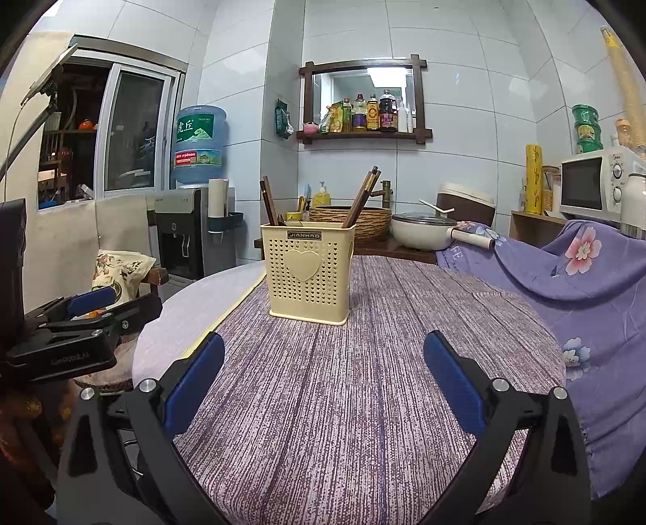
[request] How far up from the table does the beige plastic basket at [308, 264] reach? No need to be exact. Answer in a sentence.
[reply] As it sits, the beige plastic basket at [308, 264] is 149 millimeters tall.
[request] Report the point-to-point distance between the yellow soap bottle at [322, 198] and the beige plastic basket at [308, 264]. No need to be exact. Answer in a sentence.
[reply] Measured point to point, the yellow soap bottle at [322, 198] and the beige plastic basket at [308, 264] are 1069 millimeters apart.
